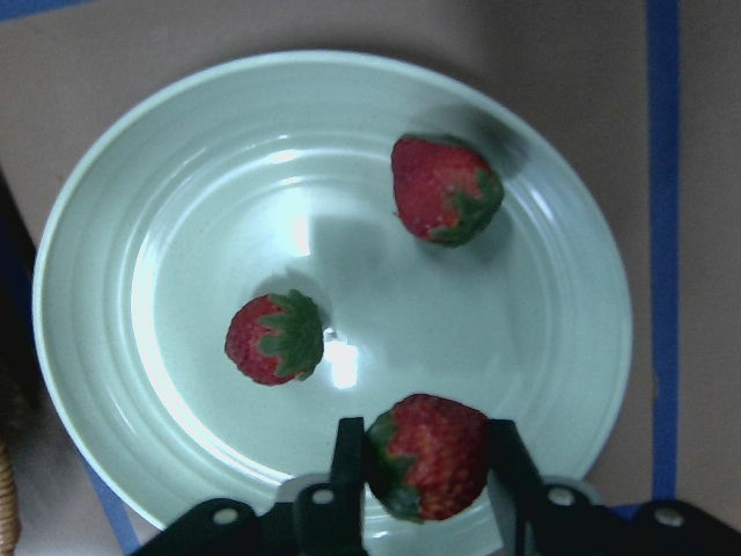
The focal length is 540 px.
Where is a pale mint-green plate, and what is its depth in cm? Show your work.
Position in the image: (240, 185)
Edges: (34, 311), (613, 242)
Size in pixels = √((613 − 34)² + (311 − 242)²) = 583 px
Actual size ≈ 18.6 cm
Distance from the camera = focal length × actual size ÷ size in pixels = 540 × 18.6 ÷ 583 = 17.2 cm
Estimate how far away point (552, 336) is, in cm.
19.2
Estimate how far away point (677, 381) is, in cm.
21.1
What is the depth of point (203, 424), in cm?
21.4
